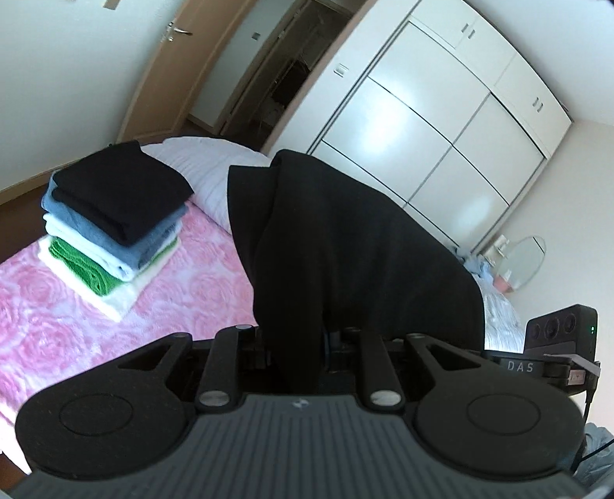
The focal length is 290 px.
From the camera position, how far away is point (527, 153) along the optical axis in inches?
80.11

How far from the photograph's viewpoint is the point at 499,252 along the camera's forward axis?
2.085 metres

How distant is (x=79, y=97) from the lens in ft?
3.594

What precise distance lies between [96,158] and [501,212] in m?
2.948

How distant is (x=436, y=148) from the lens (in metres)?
2.122

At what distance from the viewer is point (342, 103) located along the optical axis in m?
2.012

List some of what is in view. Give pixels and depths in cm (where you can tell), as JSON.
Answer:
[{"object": "wooden door", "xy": [169, 69], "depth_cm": 163.7}, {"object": "black garment", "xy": [345, 245]}, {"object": "white wardrobe", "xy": [443, 124], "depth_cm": 202.0}, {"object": "bed", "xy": [196, 292], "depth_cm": 62.1}]

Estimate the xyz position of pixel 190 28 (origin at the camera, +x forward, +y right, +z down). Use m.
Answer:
(1.458, -0.794, -1.510)

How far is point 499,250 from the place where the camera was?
6.882 feet

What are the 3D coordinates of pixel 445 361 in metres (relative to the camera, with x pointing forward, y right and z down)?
(0.080, 0.044, 0.035)

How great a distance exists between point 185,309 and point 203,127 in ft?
9.381

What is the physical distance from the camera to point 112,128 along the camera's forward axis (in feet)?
5.072

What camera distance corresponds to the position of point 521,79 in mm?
1708

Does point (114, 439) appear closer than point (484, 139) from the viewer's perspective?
Yes

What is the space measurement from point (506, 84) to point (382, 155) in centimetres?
135.7

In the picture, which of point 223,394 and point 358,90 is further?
point 358,90

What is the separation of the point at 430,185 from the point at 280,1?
2.206 m

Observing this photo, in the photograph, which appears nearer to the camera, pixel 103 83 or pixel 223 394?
pixel 223 394
